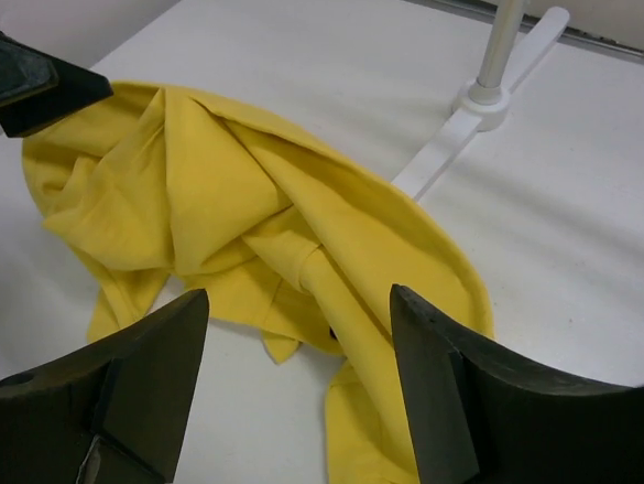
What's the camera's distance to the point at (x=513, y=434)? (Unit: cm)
Roughly 5.9 centimeters.
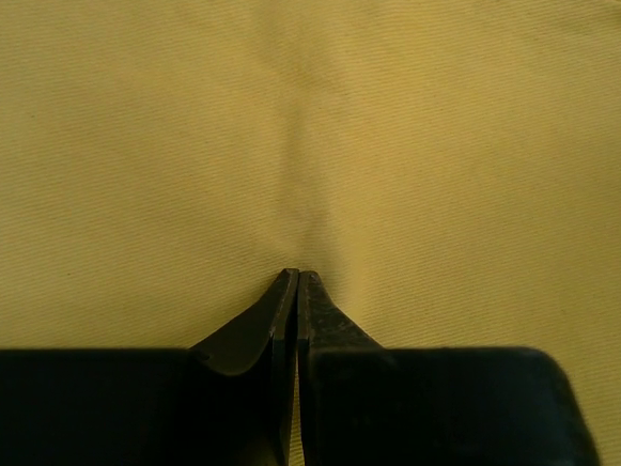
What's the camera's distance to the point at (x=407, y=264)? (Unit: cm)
Roughly 14.9 centimeters.
